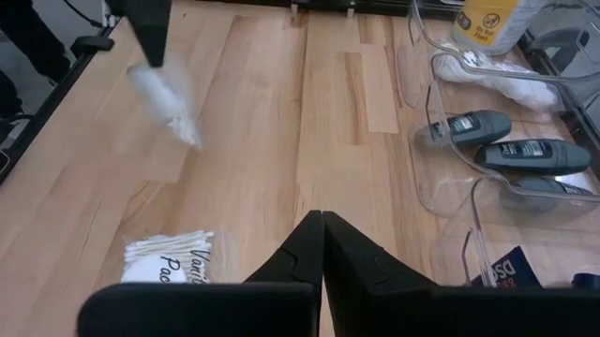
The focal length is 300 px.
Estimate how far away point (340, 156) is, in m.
0.39
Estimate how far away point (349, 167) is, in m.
0.38
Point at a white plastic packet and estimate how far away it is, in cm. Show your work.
Pixel: (165, 258)
Endpoints: (124, 255), (209, 257)
Size in the image = √((209 − 124)² + (257 − 255)²) = 85 px
Real size ≈ 7.9 cm
Distance = focal length × real size / size in the image = 300 × 7.9 / 85 = 27.9 cm
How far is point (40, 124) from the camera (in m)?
0.39
